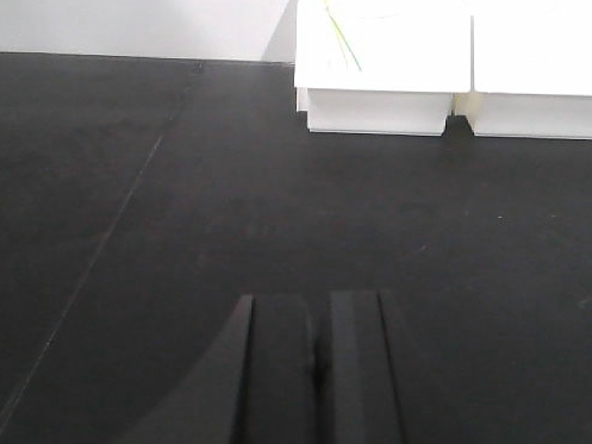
the spot at pixel (48, 341) depth from viewpoint: 333 millimetres
the spot at pixel (397, 407) distance to camera: 81 millimetres
the spot at pixel (299, 269) observed depth: 385 millimetres
deeper object, the spot at pixel (16, 149) vs the spot at pixel (267, 405): the spot at pixel (16, 149)
